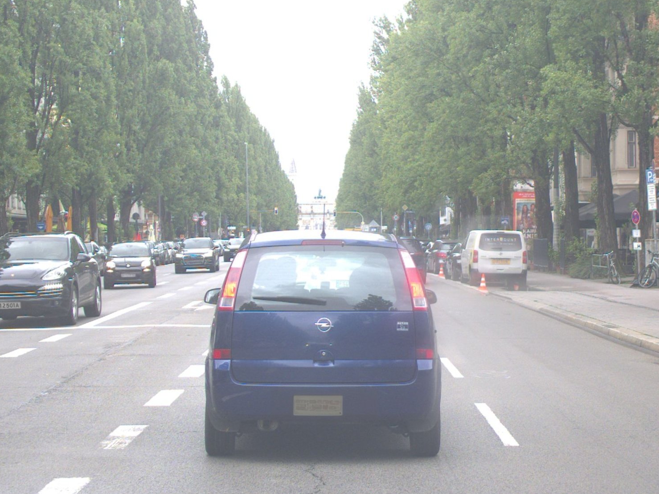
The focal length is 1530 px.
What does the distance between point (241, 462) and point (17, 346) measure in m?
12.5

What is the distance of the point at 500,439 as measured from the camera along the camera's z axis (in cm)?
1202

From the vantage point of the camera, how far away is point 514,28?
6208cm

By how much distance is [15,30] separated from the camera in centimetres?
7066

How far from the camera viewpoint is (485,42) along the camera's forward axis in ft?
204

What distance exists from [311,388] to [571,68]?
4195cm

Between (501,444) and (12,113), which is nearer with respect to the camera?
(501,444)

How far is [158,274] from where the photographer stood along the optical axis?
4882 centimetres

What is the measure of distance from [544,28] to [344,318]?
2076 inches

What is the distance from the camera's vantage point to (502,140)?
247 feet

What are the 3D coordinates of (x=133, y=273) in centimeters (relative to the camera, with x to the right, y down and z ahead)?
(-622, 85, 4844)

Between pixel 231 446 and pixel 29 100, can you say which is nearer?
pixel 231 446

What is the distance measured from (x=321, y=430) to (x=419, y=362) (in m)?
0.79

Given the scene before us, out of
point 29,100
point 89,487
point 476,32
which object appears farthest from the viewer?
point 29,100

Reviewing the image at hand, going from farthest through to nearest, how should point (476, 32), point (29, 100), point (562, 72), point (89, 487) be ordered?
point (29, 100)
point (476, 32)
point (562, 72)
point (89, 487)

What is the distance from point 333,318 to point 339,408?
0.59m

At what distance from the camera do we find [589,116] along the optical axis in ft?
155

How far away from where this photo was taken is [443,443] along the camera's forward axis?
10.2m

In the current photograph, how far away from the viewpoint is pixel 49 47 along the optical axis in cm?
7886

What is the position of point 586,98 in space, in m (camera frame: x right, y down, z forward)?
(7.95, -4.58, 47.22)

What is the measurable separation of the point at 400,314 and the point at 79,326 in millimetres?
17163

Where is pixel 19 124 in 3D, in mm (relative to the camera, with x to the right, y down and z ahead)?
(-14006, -5518, 69167)
